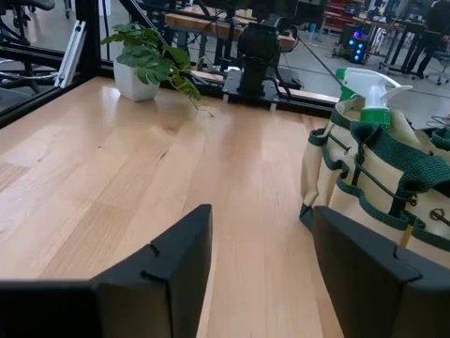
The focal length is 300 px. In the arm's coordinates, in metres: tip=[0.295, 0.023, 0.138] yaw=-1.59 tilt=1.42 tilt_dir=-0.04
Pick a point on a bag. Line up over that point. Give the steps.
Bag: pixel (443, 198)
Spot straight below the gripper: below the picture
Gap right in the picture ≈ 0.136 m
Gap up in the picture ≈ 0.085 m
Picture right, in the arm's axes = (cos(yaw), sin(yaw)) = (cos(-1.59), sin(-1.59)) = (-0.019, -1.000)
Picture up, in the arm's axes = (-sin(yaw), cos(yaw)) = (1.000, -0.019)
Move = gap right × picture right + gap up × picture up = 0.136 × (-0.019, -1.000) + 0.085 × (1.000, -0.019) = (0.082, -0.138) m
Target = tip + move = (0.295, 0.023) + (0.082, -0.138) = (0.377, -0.115) m
Distance to move = √(0.082² + (-0.138)²) = 0.161 m
Already lined up (within 0.02 m)? 0.161 ≥ 0.02, so no
